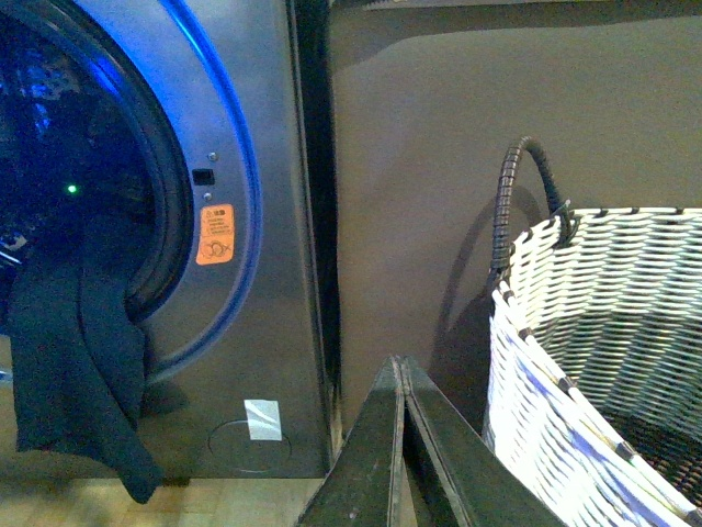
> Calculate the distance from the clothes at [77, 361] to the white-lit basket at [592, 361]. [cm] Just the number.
59.2
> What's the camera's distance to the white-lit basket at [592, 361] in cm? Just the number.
51.8
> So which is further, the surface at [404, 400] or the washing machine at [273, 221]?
washing machine at [273, 221]
